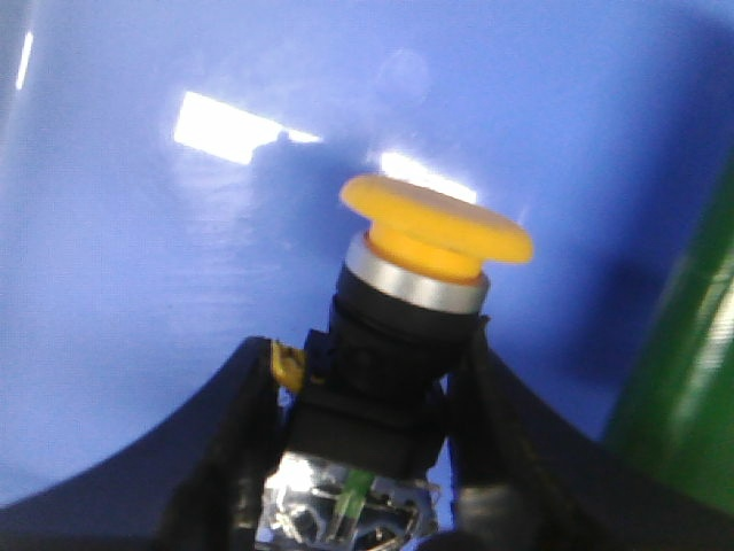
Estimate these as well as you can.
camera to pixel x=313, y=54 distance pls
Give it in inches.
Maybe 6.8 inches.
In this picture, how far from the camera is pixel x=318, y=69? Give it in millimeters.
Approximately 174 millimeters.
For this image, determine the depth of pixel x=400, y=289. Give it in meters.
Approximately 0.106 meters.
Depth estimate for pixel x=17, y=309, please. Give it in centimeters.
I'd estimate 18.0 centimeters.
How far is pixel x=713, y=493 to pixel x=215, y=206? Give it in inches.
That's roughly 6.0 inches.
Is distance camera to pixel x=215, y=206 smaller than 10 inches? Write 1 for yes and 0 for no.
1
